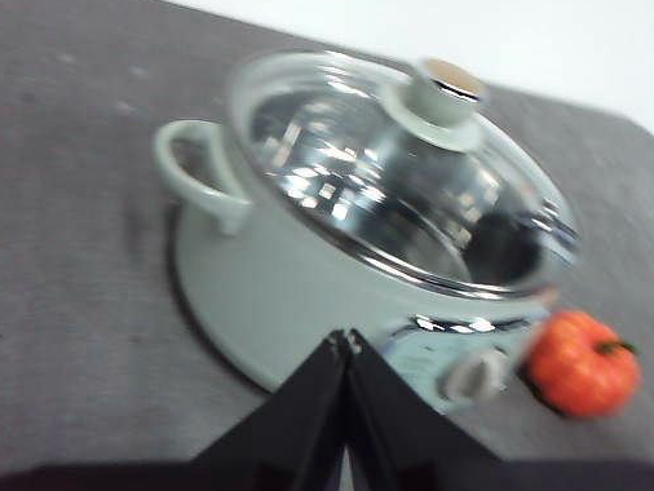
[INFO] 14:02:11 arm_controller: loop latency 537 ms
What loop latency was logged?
The logged loop latency was 537 ms.
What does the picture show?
The picture shows a gripper in front of a light green lidded pot, with a small orange-red pumpkin-like object nearby on a grey surface.
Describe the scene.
A pale green pot with a clear lid sits on a dark grey surface. A small orange-red pumpkin-like object is beside it, along with a shiny rounded item in front of the pot. Dark gripper fingers reach in from the bottom edge.
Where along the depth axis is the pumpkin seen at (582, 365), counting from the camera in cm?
Roughly 42.9 centimeters.
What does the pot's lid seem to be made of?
The lid seems to be made of clear glass with a metal rim.
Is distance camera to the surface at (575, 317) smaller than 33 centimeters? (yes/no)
No.
